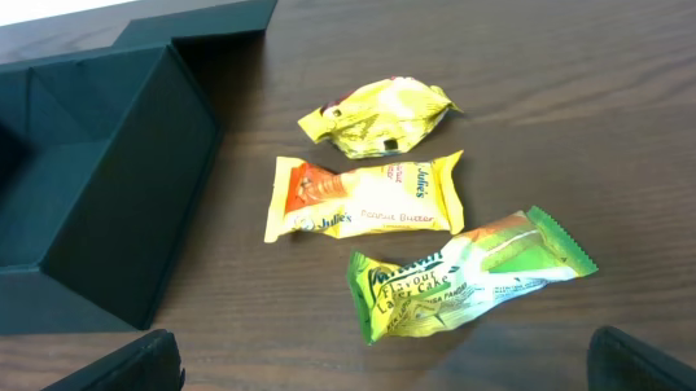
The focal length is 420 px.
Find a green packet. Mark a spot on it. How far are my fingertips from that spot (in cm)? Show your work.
Where the fingertips would meet: at (376, 361), depth: about 9.5 cm
Green packet: at (503, 259), depth: about 20.9 cm
Forward = object depth - fingertip depth = 20.9 - 9.5 = 11.4 cm
Right of the fingertips: about 6.3 cm
Down from the fingertips: about -0.9 cm
Straight-line distance = sqrt(forward^2 + right^2 + down^2) = sqrt(11.4^2 + 6.3^2 + (-0.9)^2) = 13.1 cm
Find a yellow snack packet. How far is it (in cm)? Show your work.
Position in the image: (390, 197)
Edge pixels: (272, 199), (455, 194)
Apparent size = sqrt((455 - 272)^2 + (199 - 194)^2) = 183 px
Actual size: about 11.3 cm
Depth = focal length * actual size / apparent size = 420 * 11.3 / 183 = 25.9 cm
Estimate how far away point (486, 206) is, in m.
0.26
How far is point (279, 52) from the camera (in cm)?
41.2
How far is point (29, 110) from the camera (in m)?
0.34
